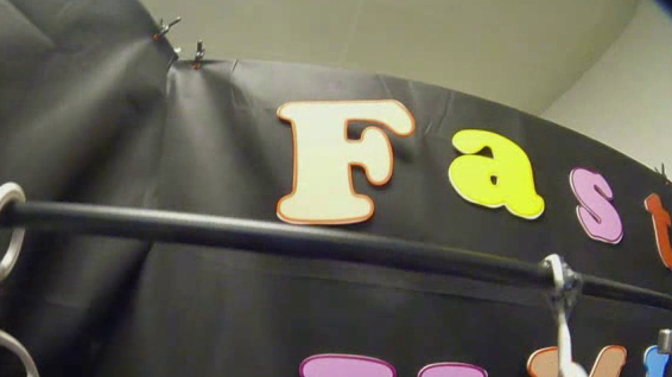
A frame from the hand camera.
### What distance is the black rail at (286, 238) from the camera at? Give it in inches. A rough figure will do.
7 inches

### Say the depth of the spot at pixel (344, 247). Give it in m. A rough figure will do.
0.18 meters

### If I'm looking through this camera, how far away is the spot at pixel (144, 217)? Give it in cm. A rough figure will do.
16 centimeters

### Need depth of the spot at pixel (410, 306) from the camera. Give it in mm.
558 millimeters

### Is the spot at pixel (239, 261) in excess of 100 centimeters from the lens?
no

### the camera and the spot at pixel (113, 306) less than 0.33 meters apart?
no

